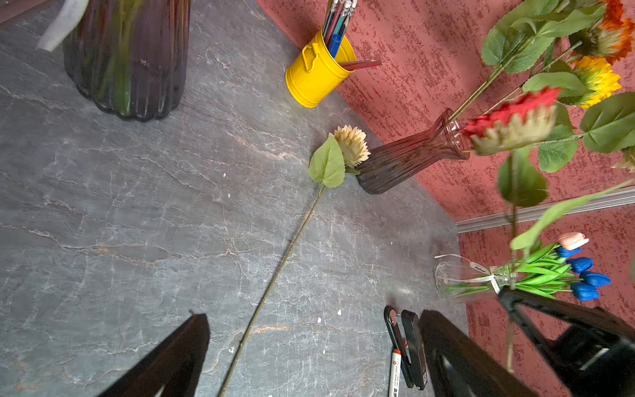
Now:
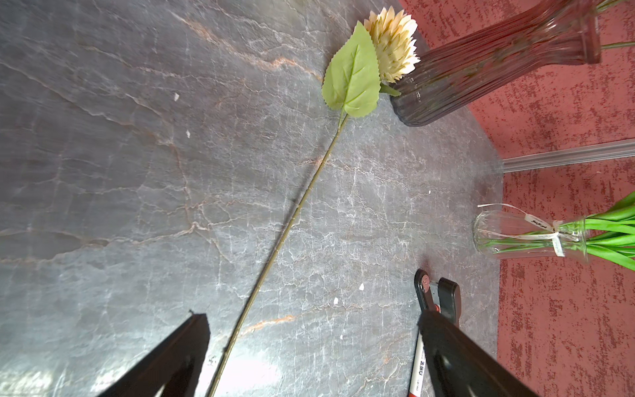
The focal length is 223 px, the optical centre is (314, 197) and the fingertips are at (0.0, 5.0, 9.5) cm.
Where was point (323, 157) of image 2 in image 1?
[309, 212]
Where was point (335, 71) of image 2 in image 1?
[317, 159]
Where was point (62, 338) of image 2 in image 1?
[151, 312]
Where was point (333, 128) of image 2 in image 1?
[316, 194]
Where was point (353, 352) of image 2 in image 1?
[334, 367]
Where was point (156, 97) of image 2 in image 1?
[214, 175]
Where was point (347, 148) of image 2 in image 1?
[326, 207]
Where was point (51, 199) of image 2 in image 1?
[158, 228]
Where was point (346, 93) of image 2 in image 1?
[323, 173]
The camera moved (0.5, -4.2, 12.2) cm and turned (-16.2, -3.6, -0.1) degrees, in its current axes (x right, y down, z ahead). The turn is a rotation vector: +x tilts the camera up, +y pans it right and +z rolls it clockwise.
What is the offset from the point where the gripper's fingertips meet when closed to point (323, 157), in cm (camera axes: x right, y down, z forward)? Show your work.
Match in image 1: (309, 212)
Lens distortion: small
Corrected for the turn = (309, 212) rotated by (16.2, 3.6, 0.1) degrees = (323, 148)
Shift in y = 148 − 157 = -9 px, too small to triangulate
Depth ≈ 27.8 cm
Right of the camera ≈ 1.1 cm
Down from the camera ≈ -4.6 cm
From the fingertips = (right, down, depth) − fingertips = (1.1, -4.6, 27.8) − (0.0, 5.0, 9.5) = (1.1, -9.6, 18.3) cm
Would the fingertips close on that exact spot? no
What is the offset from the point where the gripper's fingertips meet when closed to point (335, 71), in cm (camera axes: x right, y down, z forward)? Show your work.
Match in image 1: (317, 159)
Lens distortion: small, but non-square pixels can throw off triangulation
Depth ≈ 27.7 cm
Right of the camera ≈ 2.6 cm
Down from the camera ≈ -14.6 cm
From the fingertips = (right, down, depth) − fingertips = (2.6, -14.6, 27.7) − (0.0, 5.0, 9.5) = (2.6, -19.6, 18.2) cm
Would the fingertips close on that exact spot? no
